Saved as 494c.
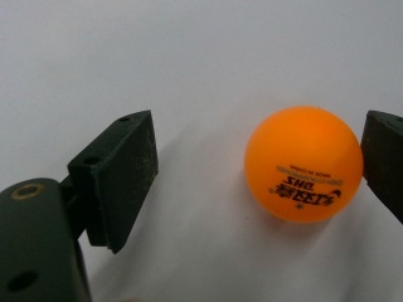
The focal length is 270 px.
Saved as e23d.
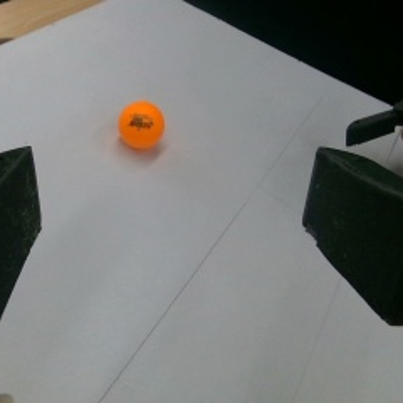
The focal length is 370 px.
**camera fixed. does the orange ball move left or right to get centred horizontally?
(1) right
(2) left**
(1) right

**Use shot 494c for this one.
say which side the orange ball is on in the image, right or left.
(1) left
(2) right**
(2) right

